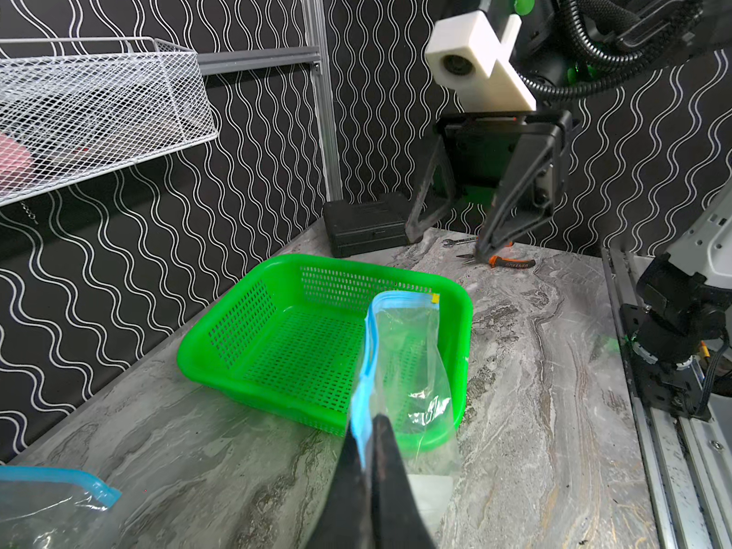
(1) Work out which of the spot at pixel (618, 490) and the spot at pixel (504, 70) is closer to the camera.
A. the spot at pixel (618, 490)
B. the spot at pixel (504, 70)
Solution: B
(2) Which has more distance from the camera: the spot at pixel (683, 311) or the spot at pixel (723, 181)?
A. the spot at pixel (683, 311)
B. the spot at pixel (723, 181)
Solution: B
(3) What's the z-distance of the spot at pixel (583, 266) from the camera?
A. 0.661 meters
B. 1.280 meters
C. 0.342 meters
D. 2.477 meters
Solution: A
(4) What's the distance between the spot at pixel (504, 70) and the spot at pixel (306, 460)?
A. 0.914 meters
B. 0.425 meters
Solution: B
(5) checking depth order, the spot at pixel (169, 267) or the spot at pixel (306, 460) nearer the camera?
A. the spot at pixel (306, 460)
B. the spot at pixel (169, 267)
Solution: A
